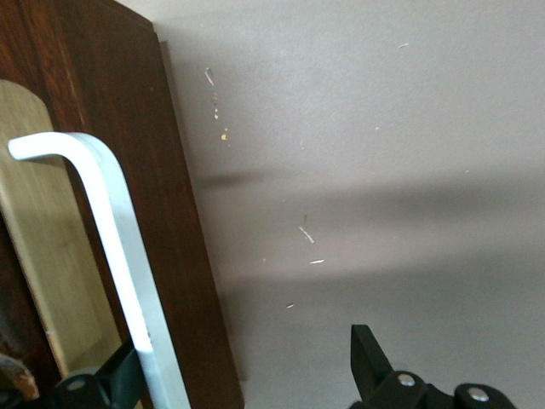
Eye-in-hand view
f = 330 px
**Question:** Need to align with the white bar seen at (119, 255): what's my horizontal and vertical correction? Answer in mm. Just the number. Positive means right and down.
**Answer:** (-45, -49)

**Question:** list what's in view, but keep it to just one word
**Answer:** handle

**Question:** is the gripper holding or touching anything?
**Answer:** nothing clearly held, contact unclear

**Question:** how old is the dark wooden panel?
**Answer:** i can't tell its age from a photo.

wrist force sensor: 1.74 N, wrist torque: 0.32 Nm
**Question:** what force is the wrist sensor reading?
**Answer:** the wrist force reading is 1.74 N.

